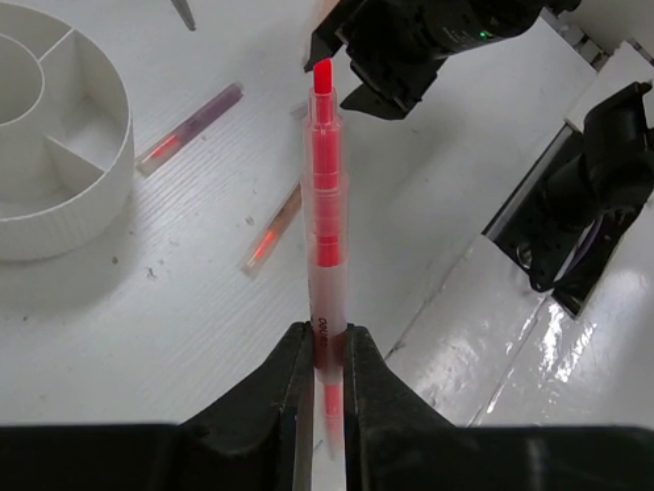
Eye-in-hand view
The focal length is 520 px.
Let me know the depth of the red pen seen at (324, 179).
4.1 inches

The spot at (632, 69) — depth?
25.5 inches

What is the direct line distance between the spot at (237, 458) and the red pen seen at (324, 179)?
2.7 inches

